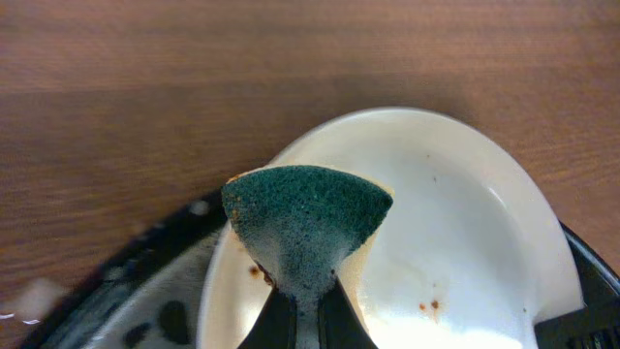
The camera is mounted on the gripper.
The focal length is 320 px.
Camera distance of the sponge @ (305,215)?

about 8.4 cm

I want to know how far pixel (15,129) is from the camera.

about 14.6 cm

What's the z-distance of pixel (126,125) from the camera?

about 16.0 cm

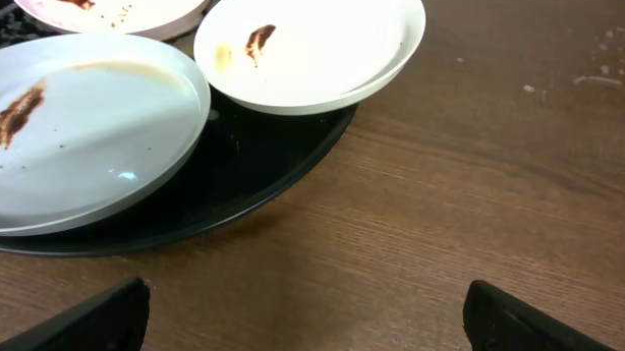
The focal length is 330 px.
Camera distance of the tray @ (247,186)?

about 21.8 cm

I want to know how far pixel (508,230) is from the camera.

about 22.1 cm

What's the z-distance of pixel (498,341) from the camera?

about 8.0 cm

